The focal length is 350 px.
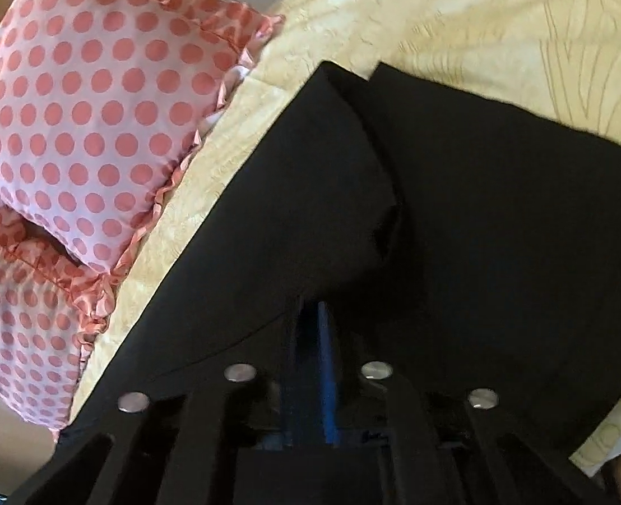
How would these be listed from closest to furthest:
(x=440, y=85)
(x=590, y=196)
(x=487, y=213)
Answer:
(x=590, y=196)
(x=487, y=213)
(x=440, y=85)

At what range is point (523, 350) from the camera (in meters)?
0.09

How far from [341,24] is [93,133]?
0.981 ft

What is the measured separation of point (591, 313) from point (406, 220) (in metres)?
0.08

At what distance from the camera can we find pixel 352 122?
0.532 feet

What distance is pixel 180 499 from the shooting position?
0.04 metres

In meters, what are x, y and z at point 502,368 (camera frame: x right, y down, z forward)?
(0.059, 0.037, 0.090)

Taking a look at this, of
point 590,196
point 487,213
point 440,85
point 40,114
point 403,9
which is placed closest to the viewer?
point 590,196

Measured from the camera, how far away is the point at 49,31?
0.857 feet

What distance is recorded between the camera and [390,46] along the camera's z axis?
0.18 m

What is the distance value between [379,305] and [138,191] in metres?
0.36

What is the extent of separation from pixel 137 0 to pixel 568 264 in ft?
1.54

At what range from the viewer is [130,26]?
29.5cm

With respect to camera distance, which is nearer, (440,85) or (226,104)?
(440,85)

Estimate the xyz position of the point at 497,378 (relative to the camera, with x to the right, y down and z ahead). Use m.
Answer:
(0.057, 0.040, 0.090)

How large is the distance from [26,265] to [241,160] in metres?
0.45

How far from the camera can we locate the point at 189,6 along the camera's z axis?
0.35 metres

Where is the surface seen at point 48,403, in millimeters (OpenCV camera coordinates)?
(-511, 316, 487)

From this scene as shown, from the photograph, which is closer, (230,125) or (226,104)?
(230,125)

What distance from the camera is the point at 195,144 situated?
14.90 inches

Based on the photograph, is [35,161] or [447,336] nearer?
[447,336]

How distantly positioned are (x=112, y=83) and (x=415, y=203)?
363 millimetres

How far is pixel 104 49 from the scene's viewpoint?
29.4 cm
